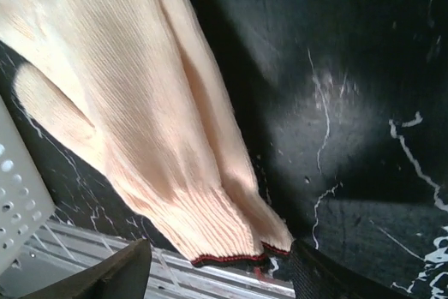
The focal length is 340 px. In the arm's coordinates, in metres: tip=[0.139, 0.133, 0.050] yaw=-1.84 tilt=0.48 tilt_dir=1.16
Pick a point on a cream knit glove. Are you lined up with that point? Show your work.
Cream knit glove: at (123, 85)
Where the gripper would land: (234, 223)
Error right in the image ≈ -0.053 m
Error up in the image ≈ 0.056 m
Image right, in the arm's axes = (cos(yaw), sin(yaw)) = (cos(-1.84), sin(-1.84)) = (-0.266, -0.964)
Image up, in the arm's axes = (-sin(yaw), cos(yaw)) = (0.964, -0.266)
Move = error right × image right + error up × image up = -0.053 × (-0.266, -0.964) + 0.056 × (0.964, -0.266) = (0.068, 0.036) m
Target = tip + move = (0.139, 0.133) + (0.068, 0.036) = (0.207, 0.169) m
Distance to move = √(0.068² + 0.036²) = 0.077 m
Lined up (within 0.02 m)? 0.077 ≥ 0.02, so no
